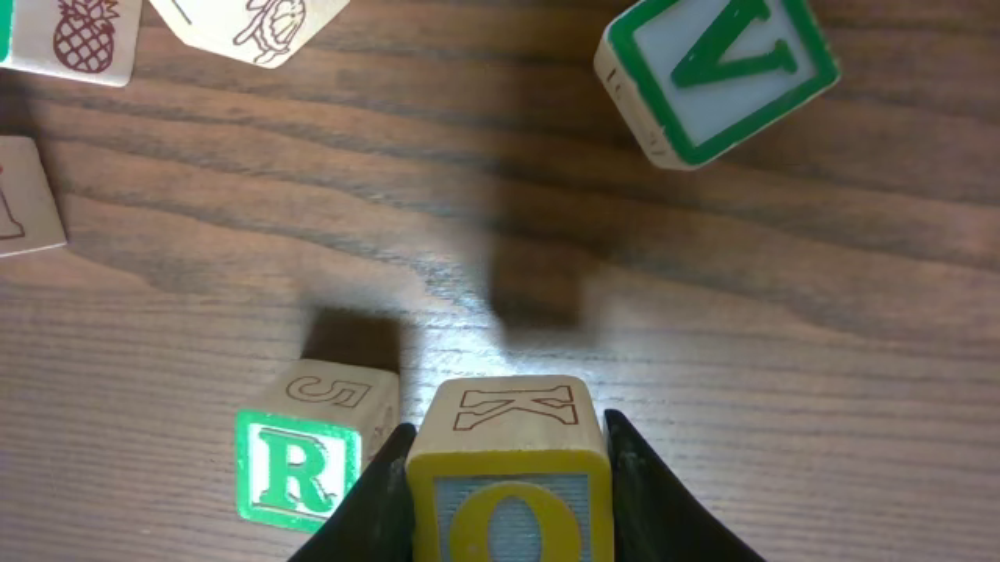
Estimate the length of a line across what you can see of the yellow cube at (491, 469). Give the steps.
Physical size ≈ 3.1 cm
Edges: (407, 469), (610, 469)
Size in the image = 610 - 407 = 203 px
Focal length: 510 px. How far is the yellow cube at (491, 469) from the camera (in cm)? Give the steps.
Distance from the camera = focal length × physical size / size in the image = 510 × 3.1 / 203 = 7.8 cm
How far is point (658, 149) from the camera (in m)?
0.10
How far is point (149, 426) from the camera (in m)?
0.15
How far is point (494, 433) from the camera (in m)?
0.08
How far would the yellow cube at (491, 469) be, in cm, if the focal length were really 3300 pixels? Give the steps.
Distance from the camera = focal length × physical size / size in the image = 3300 × 3.1 / 203 = 50.4 cm
